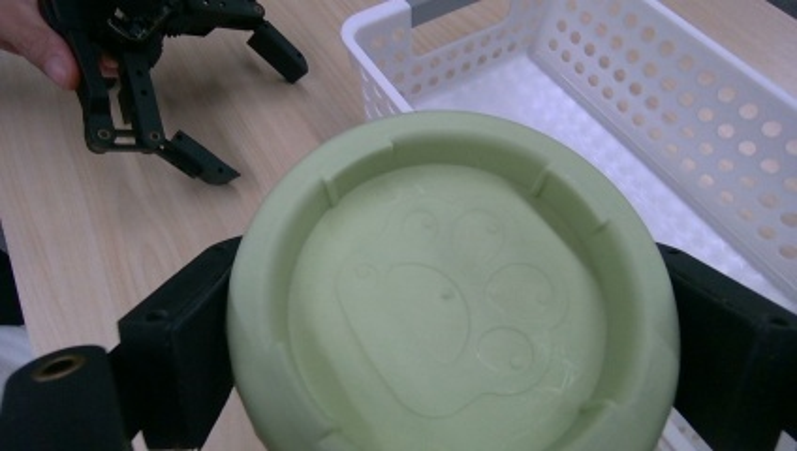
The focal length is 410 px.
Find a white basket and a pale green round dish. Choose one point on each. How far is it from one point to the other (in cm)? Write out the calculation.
White basket: pixel (598, 70), depth ≈ 27.8 cm
Pale green round dish: pixel (452, 324), depth ≈ 7.5 cm
Gap across the image ≈ 17.8 cm
Depth gap = 27.8 - 7.5 = 20.3 cm
Total distance = √(gap across the image² + depth gap²) = √(17.8² + 20.3²) = 27.0 cm
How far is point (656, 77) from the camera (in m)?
0.247
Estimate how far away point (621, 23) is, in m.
0.251
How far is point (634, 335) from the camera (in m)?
0.069
